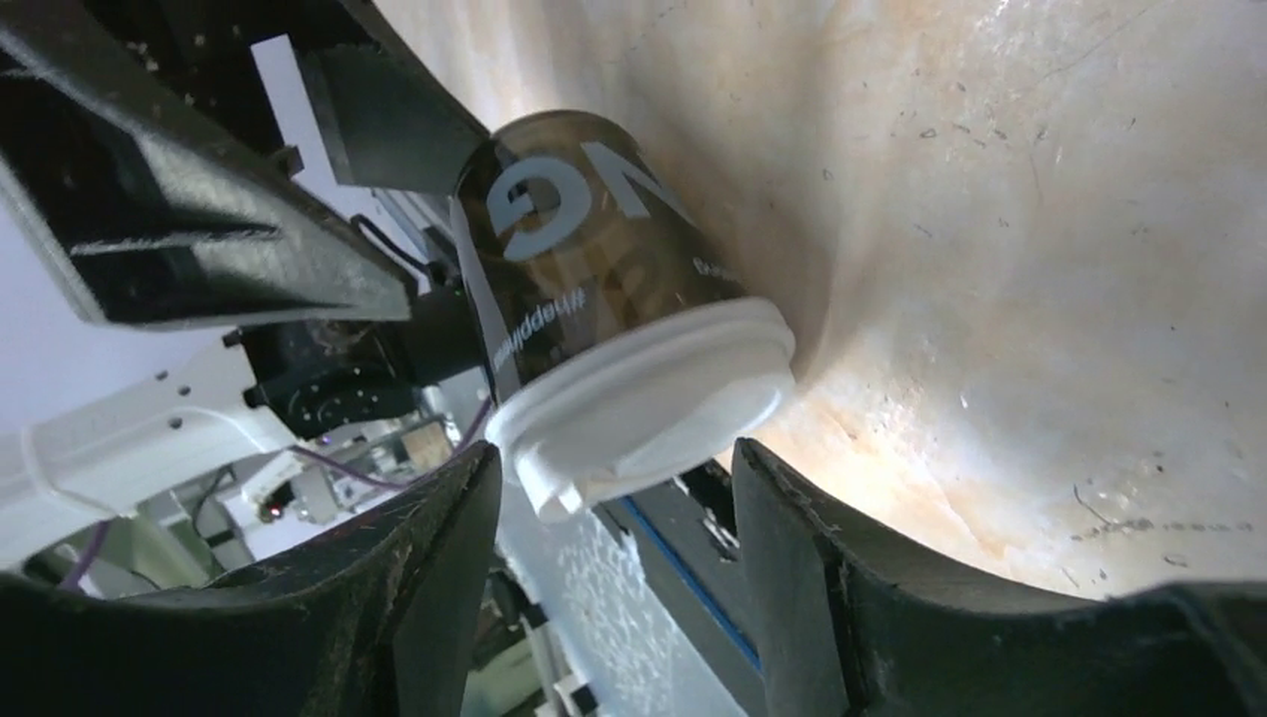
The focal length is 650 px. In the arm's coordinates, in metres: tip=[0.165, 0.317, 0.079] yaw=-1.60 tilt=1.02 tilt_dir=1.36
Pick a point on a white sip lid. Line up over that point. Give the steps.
White sip lid: at (649, 404)
Where the gripper would land: (622, 449)
Gap right in the picture: about 0.002 m
Gap up in the picture: about 0.013 m
Picture right, in the arm's axes = (cos(yaw), sin(yaw)) = (cos(-1.60), sin(-1.60)) = (-0.029, -1.000)
Picture up, in the arm's axes = (-sin(yaw), cos(yaw)) = (1.000, -0.029)
Move = gap right * picture right + gap up * picture up = 0.002 * (-0.029, -1.000) + 0.013 * (1.000, -0.029) = (0.013, -0.002) m
New position = tip + move = (0.165, 0.317) + (0.013, -0.002) = (0.178, 0.315) m
Distance to move = sqrt(0.013^2 + (-0.002)^2) = 0.013 m
Lined up before the move (within 0.02 m)? 0.013 < 0.02, so yes
